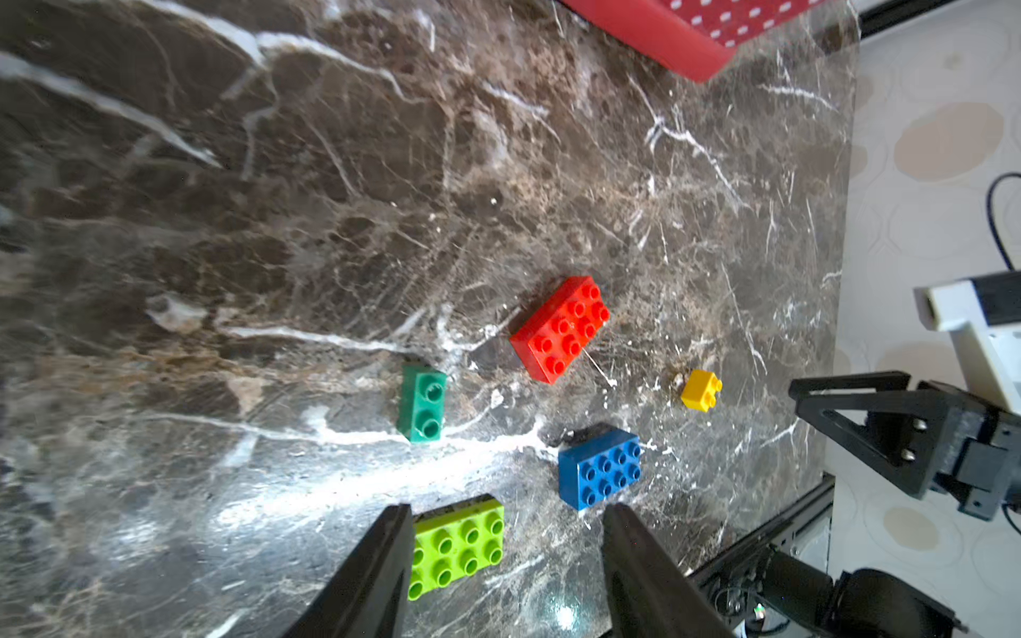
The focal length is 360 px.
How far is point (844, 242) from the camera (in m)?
0.64
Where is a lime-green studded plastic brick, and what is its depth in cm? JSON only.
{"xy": [459, 539], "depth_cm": 19.7}
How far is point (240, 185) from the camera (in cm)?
14.2
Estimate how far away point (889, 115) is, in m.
0.59
